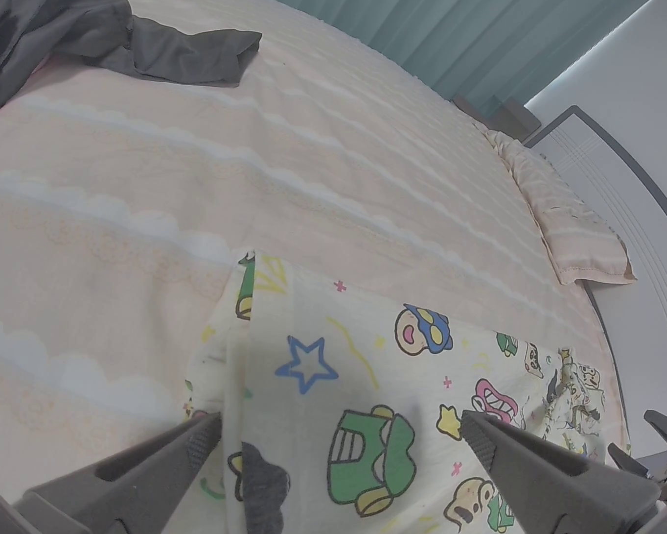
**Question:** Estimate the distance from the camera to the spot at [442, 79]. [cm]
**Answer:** 115.9 centimeters

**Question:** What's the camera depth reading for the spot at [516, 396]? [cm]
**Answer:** 16.9 centimeters

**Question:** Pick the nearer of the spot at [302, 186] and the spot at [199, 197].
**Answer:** The spot at [199, 197]

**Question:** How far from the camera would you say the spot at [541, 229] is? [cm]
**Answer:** 57.8 centimeters

